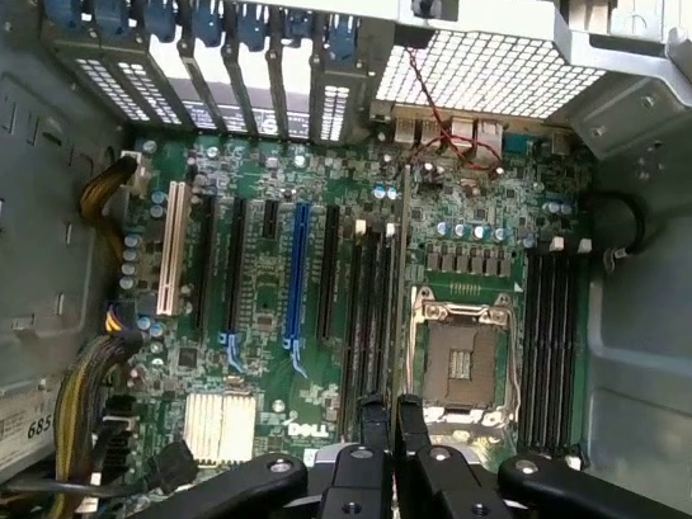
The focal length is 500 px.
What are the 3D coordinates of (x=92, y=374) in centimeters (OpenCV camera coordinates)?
(-12.4, 5.6, 24.1)

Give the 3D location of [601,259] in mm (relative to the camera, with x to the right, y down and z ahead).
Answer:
(176, 0, 343)

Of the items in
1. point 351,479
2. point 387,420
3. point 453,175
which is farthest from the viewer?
point 453,175

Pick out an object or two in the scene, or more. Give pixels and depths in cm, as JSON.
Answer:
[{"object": "bare processor socket", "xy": [464, 363], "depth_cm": 33.9}]

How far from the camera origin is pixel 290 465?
0.336 feet

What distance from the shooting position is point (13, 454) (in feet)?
0.765

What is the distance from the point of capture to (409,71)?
0.272 metres

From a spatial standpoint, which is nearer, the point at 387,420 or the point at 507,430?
the point at 387,420

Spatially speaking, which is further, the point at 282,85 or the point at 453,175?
the point at 453,175

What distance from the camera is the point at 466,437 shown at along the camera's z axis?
32.8cm

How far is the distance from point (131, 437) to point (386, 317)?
0.599 feet

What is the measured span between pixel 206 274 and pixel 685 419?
0.929ft

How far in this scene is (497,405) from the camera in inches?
13.27

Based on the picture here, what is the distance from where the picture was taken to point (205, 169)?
1.107 ft

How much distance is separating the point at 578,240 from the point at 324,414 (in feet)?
0.699

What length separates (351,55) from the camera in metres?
0.232

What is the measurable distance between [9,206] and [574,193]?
0.342 m

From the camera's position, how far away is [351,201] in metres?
0.344
